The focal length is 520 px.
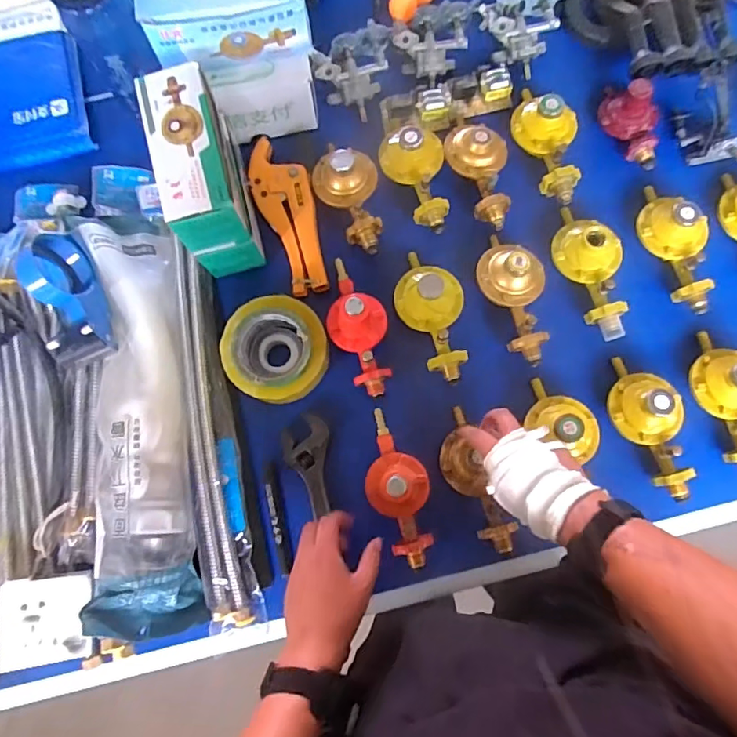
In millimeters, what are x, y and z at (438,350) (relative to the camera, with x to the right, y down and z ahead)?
(85, -22, 630)

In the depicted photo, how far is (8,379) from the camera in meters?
0.634

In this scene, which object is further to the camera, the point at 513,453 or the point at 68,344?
the point at 68,344

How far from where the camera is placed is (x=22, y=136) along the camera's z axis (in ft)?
2.347

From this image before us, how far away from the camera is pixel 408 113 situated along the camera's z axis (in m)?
0.701

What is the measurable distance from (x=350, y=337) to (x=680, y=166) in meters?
0.509

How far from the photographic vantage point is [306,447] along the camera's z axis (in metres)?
0.638

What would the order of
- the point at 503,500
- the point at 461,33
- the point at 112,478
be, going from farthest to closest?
the point at 461,33 → the point at 112,478 → the point at 503,500

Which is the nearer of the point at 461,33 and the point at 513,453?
the point at 513,453

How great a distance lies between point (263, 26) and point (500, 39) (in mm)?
327

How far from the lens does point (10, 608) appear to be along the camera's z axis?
53.6 centimetres

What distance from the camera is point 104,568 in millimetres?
547

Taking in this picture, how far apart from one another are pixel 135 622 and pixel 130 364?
0.282 metres

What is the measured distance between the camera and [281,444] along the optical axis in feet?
2.094

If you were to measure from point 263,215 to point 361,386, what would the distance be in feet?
0.883

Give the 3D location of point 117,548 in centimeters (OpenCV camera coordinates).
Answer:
(-26.8, 19.2, 55.2)

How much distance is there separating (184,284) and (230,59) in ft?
0.909

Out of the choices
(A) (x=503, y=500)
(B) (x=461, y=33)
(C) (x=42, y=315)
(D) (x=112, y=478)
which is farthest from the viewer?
(B) (x=461, y=33)

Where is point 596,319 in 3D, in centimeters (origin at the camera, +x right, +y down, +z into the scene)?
(27.9, -6.0, 63.2)

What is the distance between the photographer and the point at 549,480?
0.476m

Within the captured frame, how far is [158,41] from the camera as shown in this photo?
0.597 m

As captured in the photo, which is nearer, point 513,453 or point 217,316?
point 513,453

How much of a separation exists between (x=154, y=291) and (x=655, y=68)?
697mm
